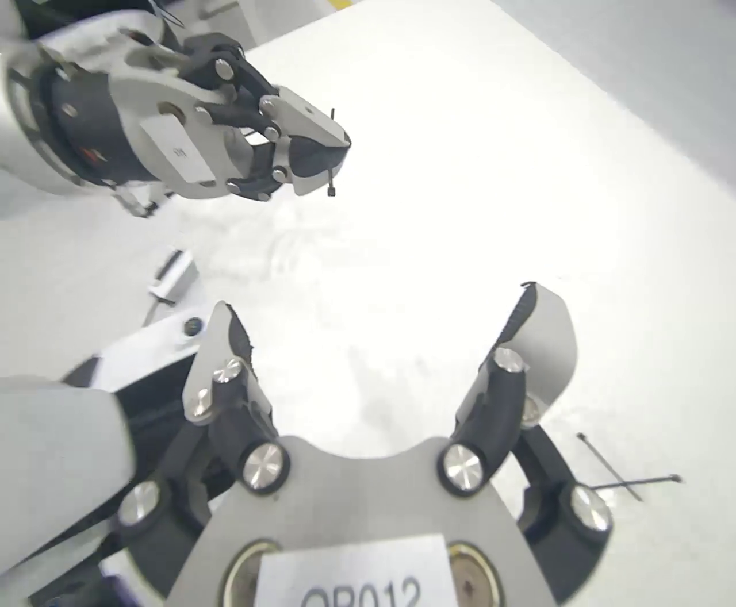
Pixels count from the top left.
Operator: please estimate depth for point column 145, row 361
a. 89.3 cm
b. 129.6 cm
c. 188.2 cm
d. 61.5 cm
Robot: d.
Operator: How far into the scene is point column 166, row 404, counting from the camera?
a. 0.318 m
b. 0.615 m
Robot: b.
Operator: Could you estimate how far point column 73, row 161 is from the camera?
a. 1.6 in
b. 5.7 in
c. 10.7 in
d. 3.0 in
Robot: b.
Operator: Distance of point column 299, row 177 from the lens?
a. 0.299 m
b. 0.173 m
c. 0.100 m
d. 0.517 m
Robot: b.
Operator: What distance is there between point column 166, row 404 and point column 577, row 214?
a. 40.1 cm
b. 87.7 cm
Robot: b.
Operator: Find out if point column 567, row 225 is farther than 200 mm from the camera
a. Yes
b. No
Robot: a.
